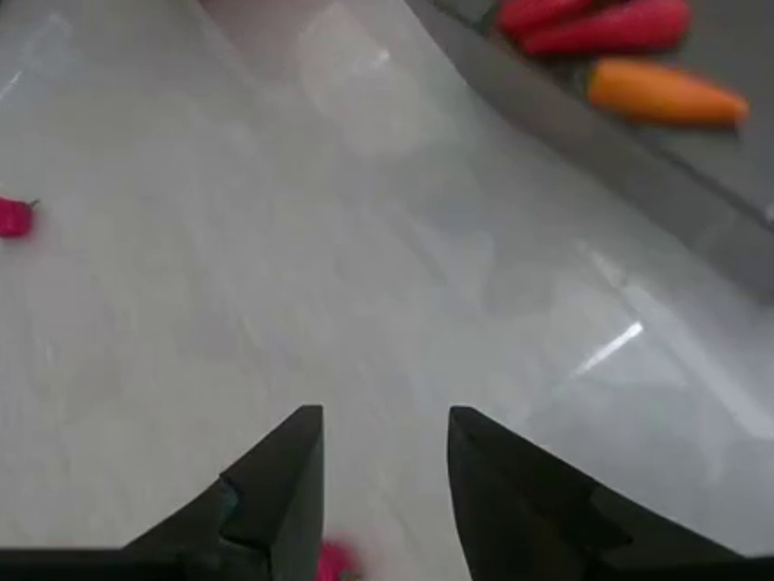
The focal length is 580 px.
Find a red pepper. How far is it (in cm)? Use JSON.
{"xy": [642, 34], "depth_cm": 21.2}
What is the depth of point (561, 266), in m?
0.225
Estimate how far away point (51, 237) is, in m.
0.368
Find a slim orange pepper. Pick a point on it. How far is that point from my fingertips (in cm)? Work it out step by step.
Where the fingertips would meet: pixel (390, 425), depth ~ 10.9 cm
Slim orange pepper: pixel (645, 90), depth ~ 20.5 cm
Ahead = object depth - fingertip depth = 20.5 - 10.9 = 9.6 cm
Right of the fingertips ~ 10.0 cm
Down from the fingertips ~ -10.2 cm
Total distance = sqrt(ahead**2 + right**2 + down**2) = sqrt(9.6**2 + 10.0**2 + (-10.2)**2) = 17.2 cm
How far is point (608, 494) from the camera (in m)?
0.071
